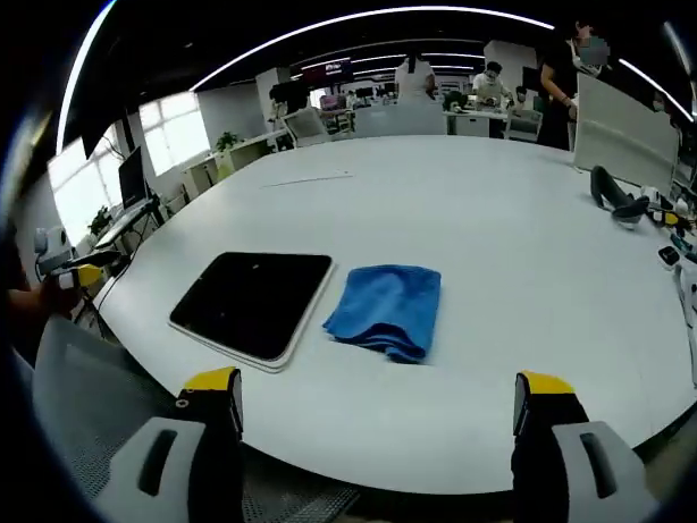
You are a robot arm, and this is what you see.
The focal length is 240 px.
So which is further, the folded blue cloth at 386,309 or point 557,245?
point 557,245

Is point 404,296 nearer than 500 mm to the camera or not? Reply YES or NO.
YES

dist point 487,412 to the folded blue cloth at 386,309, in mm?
129 mm

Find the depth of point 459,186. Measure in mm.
453 mm

